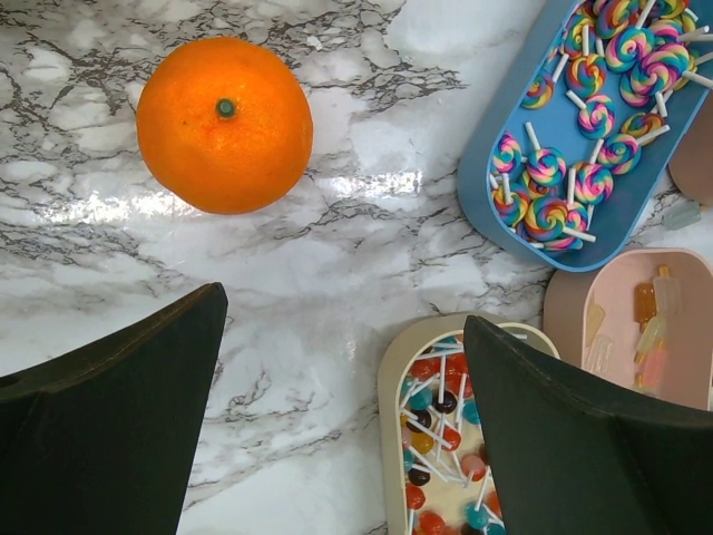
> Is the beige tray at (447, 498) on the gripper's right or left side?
right
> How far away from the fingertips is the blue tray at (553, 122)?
20.9 cm
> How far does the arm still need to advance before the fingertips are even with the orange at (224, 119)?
7.0 cm
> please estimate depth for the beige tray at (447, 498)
28.1 cm
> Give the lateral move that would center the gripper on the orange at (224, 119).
4.5 cm left
